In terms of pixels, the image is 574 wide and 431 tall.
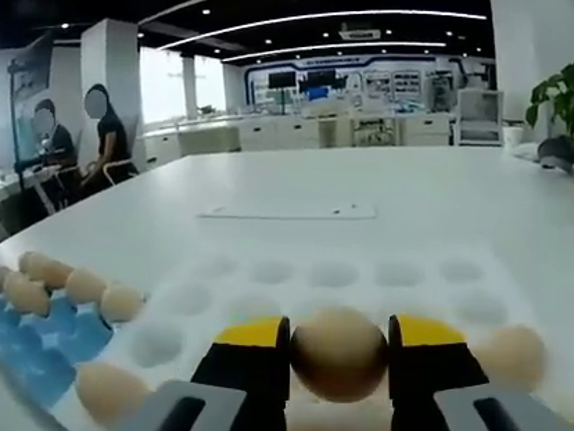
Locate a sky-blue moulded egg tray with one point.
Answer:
(29, 348)

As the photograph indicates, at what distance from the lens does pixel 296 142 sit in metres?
2.691

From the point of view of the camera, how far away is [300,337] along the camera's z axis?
0.103m

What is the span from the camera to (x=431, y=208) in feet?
1.367

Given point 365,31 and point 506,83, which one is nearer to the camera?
point 506,83

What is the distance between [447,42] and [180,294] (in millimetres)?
6279

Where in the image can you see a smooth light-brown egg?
[340,352]

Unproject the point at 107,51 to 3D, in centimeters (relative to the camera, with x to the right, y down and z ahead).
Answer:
(-284.0, -226.7, 328.5)

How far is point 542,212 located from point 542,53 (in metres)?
3.071

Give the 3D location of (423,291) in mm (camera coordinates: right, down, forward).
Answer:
(99, 59, 196)

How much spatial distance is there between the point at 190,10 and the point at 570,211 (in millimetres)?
5743

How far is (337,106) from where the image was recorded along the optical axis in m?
2.886

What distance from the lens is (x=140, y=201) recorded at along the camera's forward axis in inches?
24.23

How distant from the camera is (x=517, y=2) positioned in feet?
5.941

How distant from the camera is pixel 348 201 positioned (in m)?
0.486

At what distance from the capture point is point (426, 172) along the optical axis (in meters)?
0.598

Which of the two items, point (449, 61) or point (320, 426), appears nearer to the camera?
point (320, 426)

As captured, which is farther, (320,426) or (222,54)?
(222,54)

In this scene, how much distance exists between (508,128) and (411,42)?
5298 millimetres
